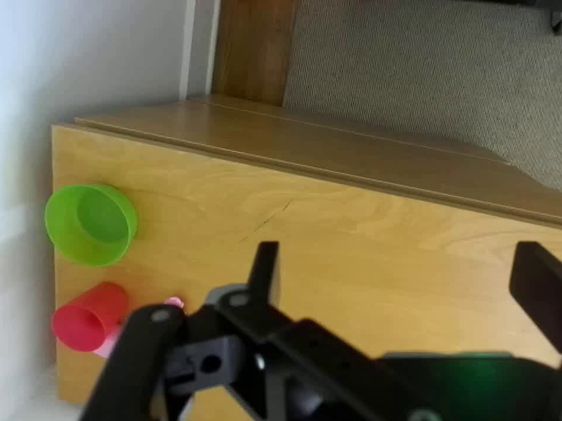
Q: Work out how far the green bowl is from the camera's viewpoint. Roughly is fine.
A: ~0.64 m
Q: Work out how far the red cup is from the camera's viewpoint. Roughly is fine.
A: ~0.63 m
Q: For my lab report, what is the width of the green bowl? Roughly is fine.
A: ~0.13 m
